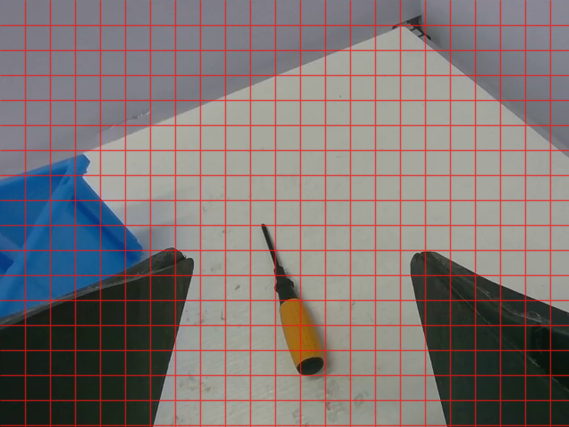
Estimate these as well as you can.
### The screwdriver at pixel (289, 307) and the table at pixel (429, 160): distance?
7.8 inches

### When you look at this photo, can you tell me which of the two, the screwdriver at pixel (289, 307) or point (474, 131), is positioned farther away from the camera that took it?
point (474, 131)

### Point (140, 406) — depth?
4.3 inches

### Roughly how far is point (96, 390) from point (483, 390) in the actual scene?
3.5 inches

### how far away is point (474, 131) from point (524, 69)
3.5 inches

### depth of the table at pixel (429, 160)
14.4 inches

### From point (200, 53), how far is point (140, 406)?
22.2 inches

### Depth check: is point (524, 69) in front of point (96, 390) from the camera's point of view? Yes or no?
no

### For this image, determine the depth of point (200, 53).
23.0 inches

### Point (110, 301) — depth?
3.8 inches

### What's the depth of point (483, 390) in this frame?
3.5 inches

